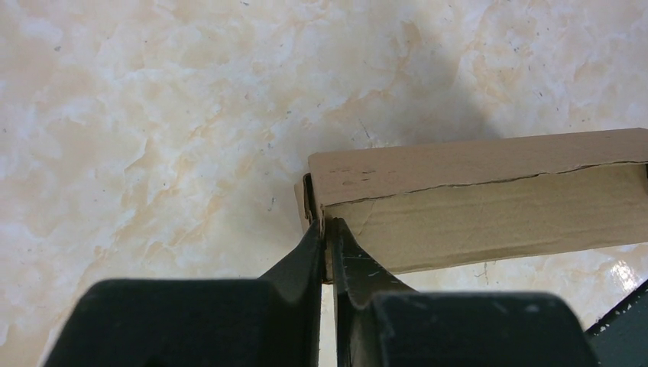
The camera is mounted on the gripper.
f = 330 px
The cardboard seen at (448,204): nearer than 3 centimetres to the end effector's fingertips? no
